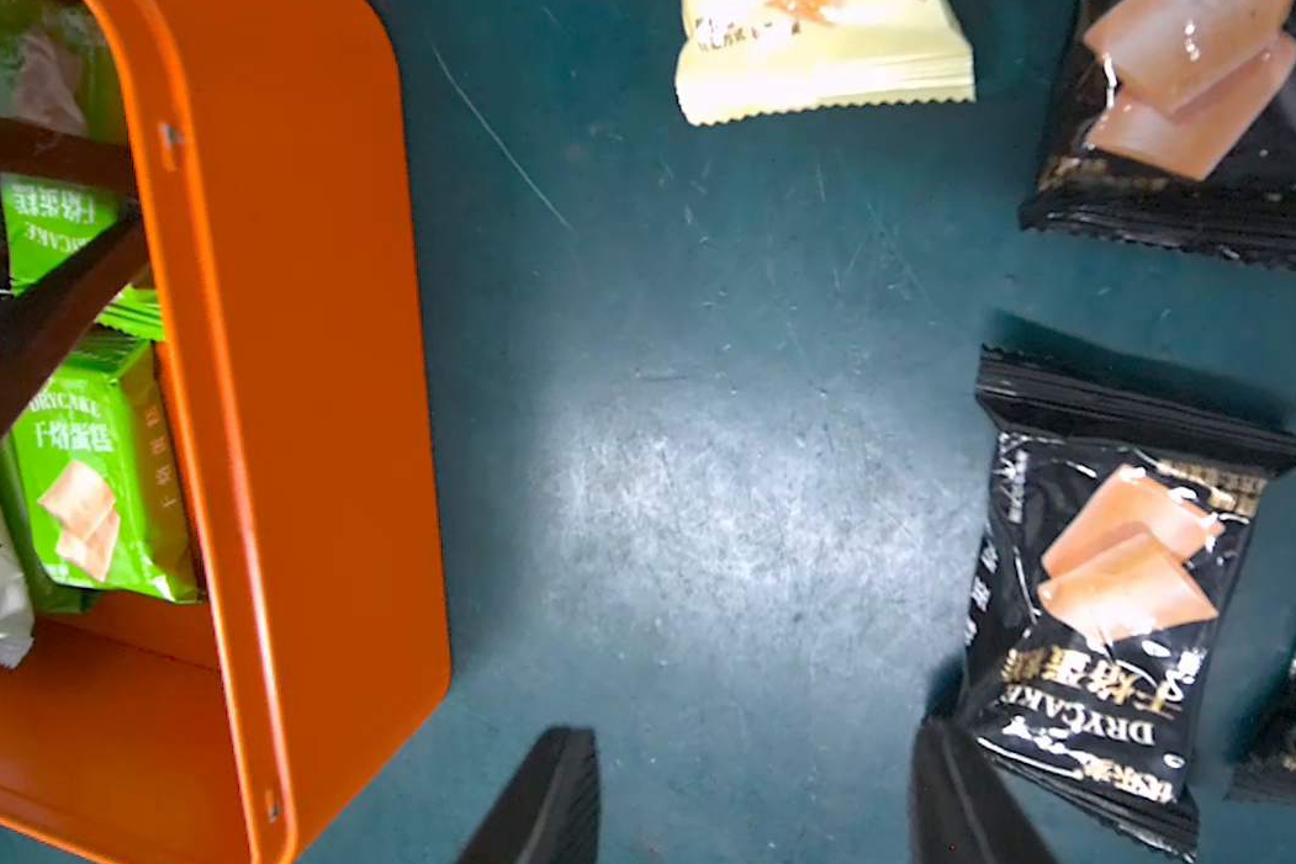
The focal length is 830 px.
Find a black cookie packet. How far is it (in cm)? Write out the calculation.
Position in the image: (1122, 481)
Edge pixels: (1041, 784), (1143, 394)
Apparent span = sqrt((1143 - 1041)^2 + (784 - 394)^2) = 403 px
True span ≈ 7.6 cm
Depth = focal length * true span / apparent span = 830 * 7.6 / 403 = 15.7 cm
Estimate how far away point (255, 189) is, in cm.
15.7
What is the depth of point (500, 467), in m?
0.207
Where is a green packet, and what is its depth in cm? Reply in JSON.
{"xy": [54, 86], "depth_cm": 18.4}
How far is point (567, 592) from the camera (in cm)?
20.9
